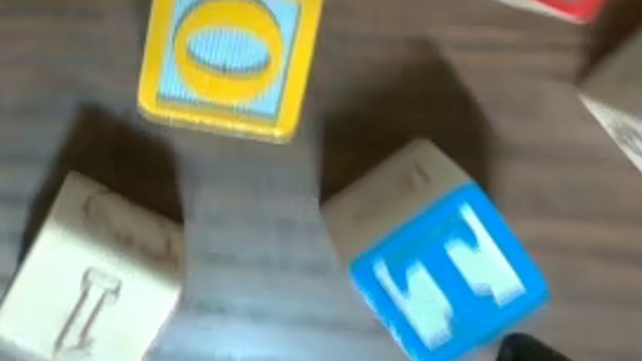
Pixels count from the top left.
### depth of the point at (201, 119)
(A) 83 millimetres
(B) 235 millimetres
(C) 140 millimetres
(C) 140 millimetres

### depth of the point at (279, 187)
(A) 92 millimetres
(B) 344 millimetres
(C) 178 millimetres
(D) 48 millimetres
(C) 178 millimetres

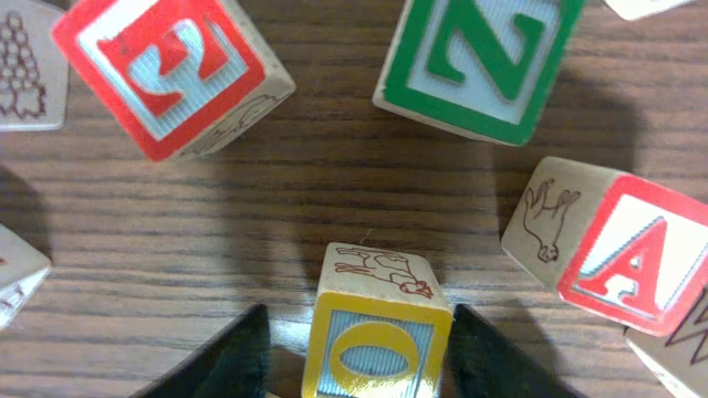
### depth of the point at (416, 111)
(A) 67 millimetres
(B) 34 millimetres
(C) 131 millimetres
(D) 18 millimetres
(A) 67 millimetres

### depth of the point at (622, 142)
(A) 67 millimetres
(B) 46 millimetres
(C) 145 millimetres
(D) 99 millimetres
(D) 99 millimetres

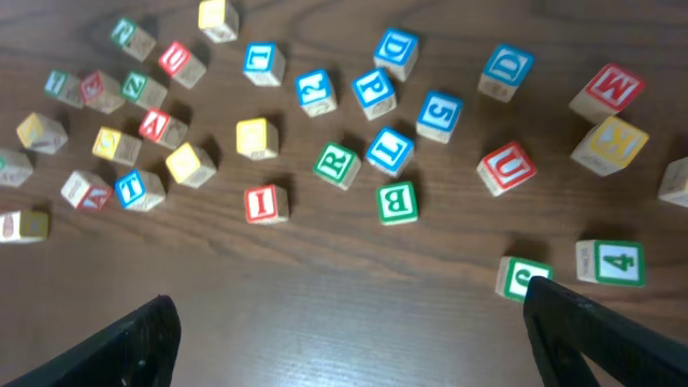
### depth of the point at (223, 323)
(A) 335 millimetres
(B) 158 millimetres
(A) 335 millimetres

### depth of the point at (268, 340)
(A) 640 millimetres
(B) 322 millimetres
(C) 1270 millimetres
(B) 322 millimetres

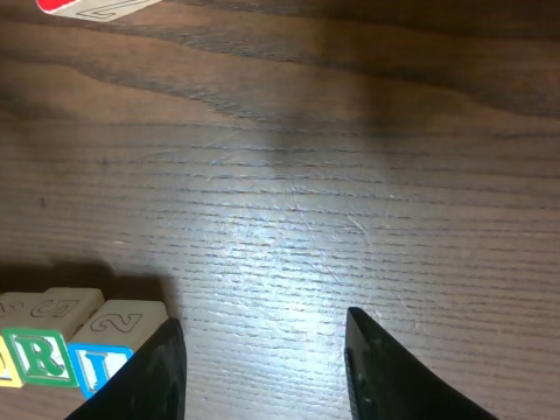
### depth of the point at (495, 117)
(A) 174 millimetres
(B) 60 millimetres
(C) 86 millimetres
(D) 122 millimetres
(D) 122 millimetres

### depth of the point at (551, 350)
(A) 98 millimetres
(B) 149 millimetres
(B) 149 millimetres

